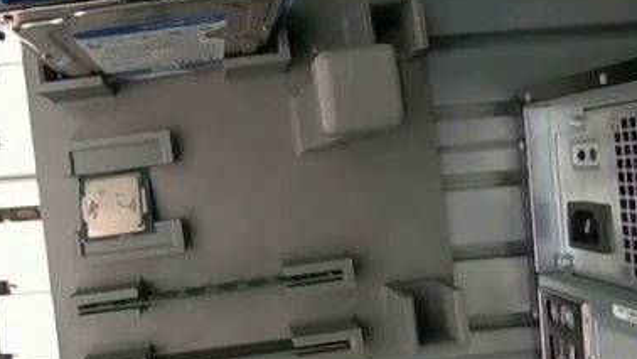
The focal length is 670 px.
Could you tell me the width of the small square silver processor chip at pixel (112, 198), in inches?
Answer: It's about 1.4 in across.
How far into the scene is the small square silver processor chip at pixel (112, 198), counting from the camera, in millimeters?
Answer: Approximately 353 mm.
